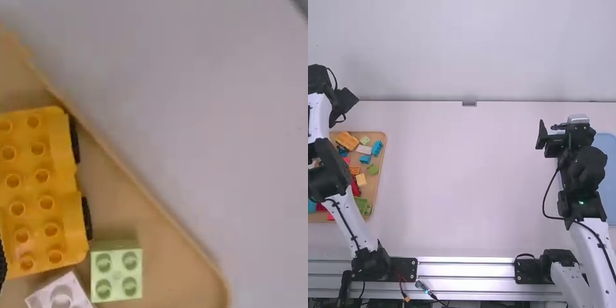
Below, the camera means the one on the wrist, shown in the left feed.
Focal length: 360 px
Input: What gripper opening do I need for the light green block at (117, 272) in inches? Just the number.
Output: 1.3
